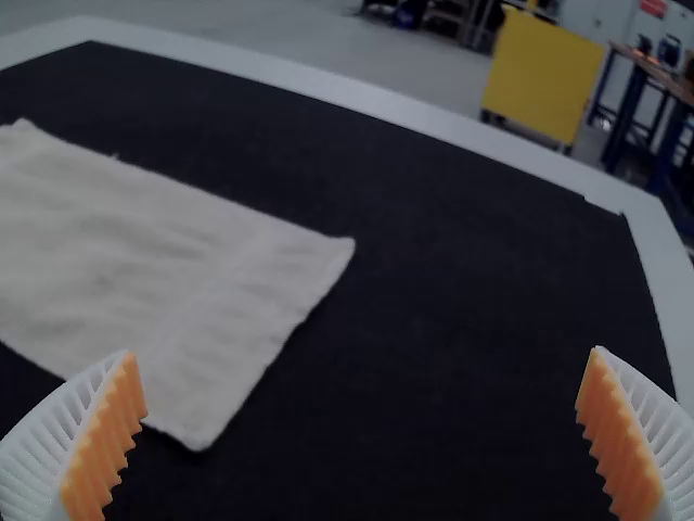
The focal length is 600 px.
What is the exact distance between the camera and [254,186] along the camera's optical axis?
0.607m

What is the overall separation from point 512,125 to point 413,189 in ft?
13.990

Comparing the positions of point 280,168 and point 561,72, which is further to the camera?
point 561,72

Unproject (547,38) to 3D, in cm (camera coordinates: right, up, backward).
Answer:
(141.4, 172.7, -387.5)

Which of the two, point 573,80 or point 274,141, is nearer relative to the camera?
point 274,141

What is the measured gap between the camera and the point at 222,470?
305 millimetres

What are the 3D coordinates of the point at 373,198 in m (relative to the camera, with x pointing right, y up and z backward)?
(0.021, 0.083, -0.656)

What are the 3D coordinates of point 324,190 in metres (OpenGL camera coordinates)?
(-0.032, 0.089, -0.640)

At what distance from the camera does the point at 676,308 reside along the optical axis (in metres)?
0.665

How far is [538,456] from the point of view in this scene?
0.377 m

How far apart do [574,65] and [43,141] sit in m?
4.060

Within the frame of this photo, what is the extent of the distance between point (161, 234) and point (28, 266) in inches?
4.92

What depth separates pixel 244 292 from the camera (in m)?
0.444

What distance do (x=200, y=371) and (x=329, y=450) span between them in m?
0.095

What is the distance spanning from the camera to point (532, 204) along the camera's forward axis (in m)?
0.783

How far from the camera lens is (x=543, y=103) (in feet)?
13.449

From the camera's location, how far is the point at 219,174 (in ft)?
2.007

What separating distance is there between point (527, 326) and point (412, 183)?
0.897 ft

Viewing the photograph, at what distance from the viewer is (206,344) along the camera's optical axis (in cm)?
38.3

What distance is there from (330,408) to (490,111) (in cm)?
431.9

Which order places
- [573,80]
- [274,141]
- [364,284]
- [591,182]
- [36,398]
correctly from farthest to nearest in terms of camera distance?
[573,80] → [591,182] → [274,141] → [364,284] → [36,398]

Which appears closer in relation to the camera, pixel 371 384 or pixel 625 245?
pixel 371 384

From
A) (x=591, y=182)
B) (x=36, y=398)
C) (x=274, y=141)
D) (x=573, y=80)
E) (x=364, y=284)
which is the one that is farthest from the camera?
(x=573, y=80)
